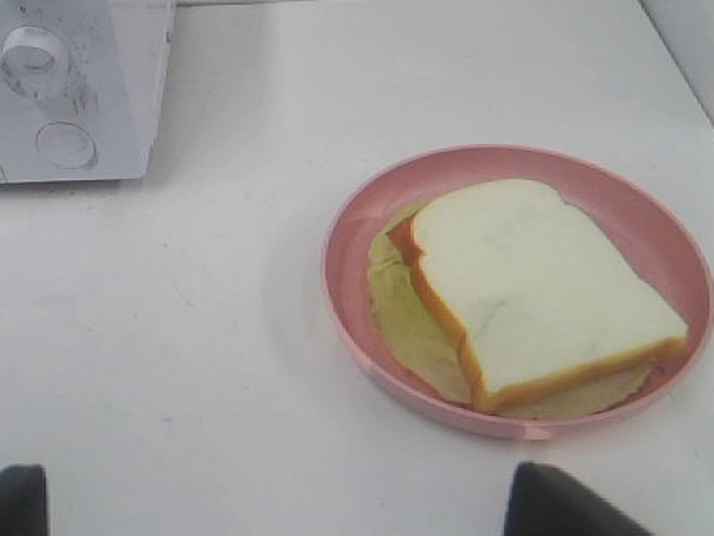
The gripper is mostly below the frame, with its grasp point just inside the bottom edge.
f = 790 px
[request] sideways move needed to align with the round button at x=65, y=144?
[reply] 4.9 inches left.
[request] Sideways, where's the pink plate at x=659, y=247 compared to the fingertips?
[reply] 8.8 inches right.
[request] gripper pushed 36 inches where it points... still short of the round button at x=65, y=144? Answer yes or no.
[reply] No.
[request] What forward distance along the gripper's pointing direction separates the fingertips from the pink plate?
[reply] 13.0 inches.
